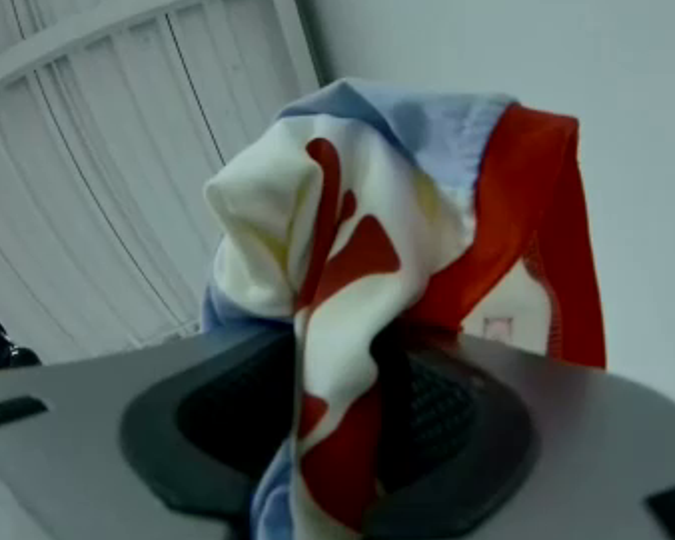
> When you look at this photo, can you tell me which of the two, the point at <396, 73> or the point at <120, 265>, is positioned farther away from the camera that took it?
the point at <120, 265>
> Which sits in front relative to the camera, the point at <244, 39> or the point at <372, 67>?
the point at <372, 67>
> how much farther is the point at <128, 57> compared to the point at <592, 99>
50.1 centimeters
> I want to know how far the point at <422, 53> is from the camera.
67.0 centimeters
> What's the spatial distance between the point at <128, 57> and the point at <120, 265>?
103.2 centimeters
